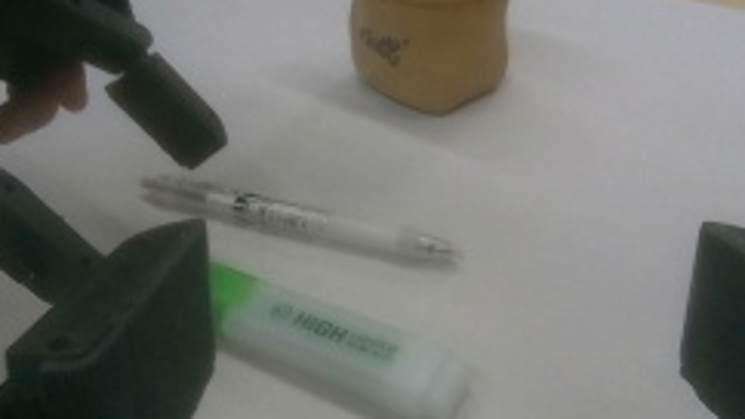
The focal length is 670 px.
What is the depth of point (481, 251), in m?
0.26
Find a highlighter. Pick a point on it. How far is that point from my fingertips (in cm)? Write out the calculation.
Where the fingertips would meet: pixel (439, 264), depth: about 11.2 cm
Highlighter: pixel (346, 352), depth: about 20.8 cm
Ahead = object depth - fingertip depth = 20.8 - 11.2 = 9.6 cm
Right of the fingertips: about -2.1 cm
Down from the fingertips: about 3.5 cm
Straight-line distance = sqrt(ahead^2 + right^2 + down^2) = sqrt(9.6^2 + (-2.1)^2 + 3.5^2) = 10.4 cm
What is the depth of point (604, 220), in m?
0.27
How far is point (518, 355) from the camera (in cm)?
22.0
